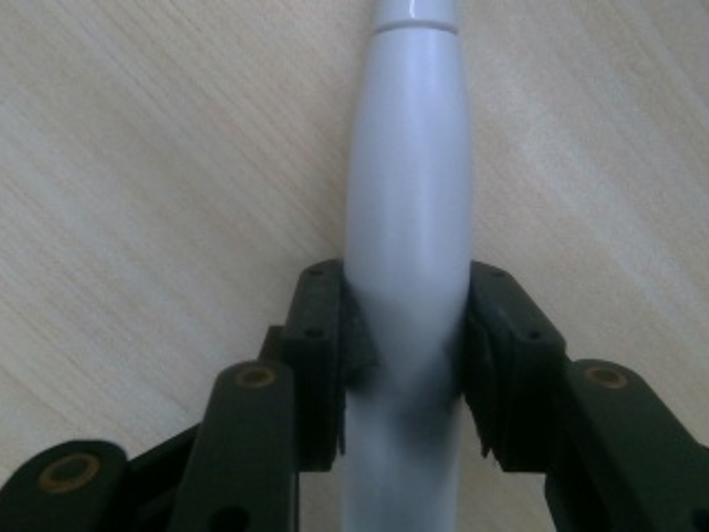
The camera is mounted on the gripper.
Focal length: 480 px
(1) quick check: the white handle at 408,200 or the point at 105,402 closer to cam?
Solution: The white handle at 408,200.
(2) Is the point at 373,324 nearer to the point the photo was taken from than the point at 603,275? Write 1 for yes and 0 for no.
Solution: 1
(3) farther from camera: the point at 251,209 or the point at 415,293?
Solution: The point at 251,209.
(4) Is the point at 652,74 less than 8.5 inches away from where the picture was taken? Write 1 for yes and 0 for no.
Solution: 1
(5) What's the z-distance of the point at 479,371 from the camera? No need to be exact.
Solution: 3 inches.
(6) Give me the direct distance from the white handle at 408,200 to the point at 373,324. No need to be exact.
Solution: 1 inch.
